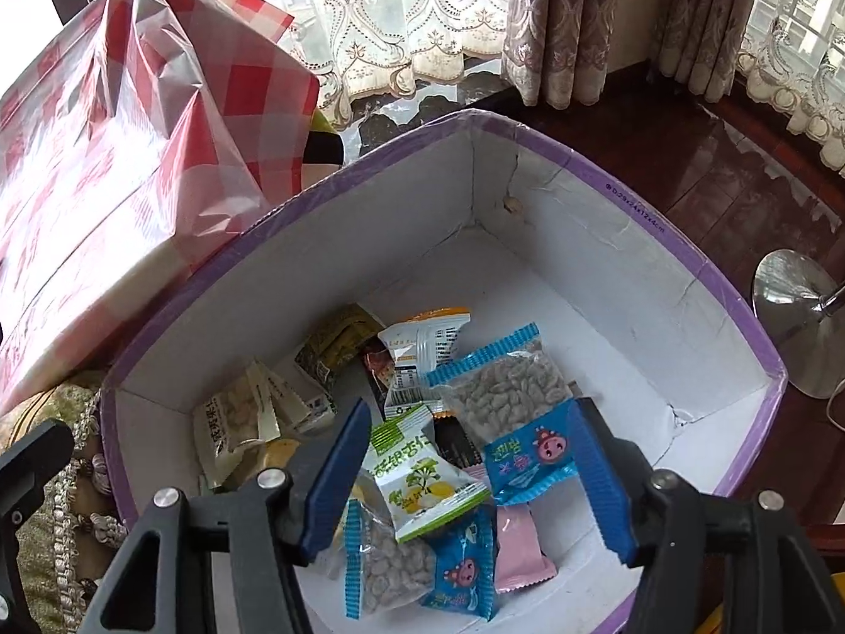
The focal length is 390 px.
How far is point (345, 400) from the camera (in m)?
0.249
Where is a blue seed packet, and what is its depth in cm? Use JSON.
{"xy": [465, 544], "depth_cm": 19.0}
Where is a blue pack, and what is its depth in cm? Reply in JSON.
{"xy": [507, 393], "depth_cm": 22.4}
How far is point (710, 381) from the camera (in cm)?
19.4
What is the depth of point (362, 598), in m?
0.175
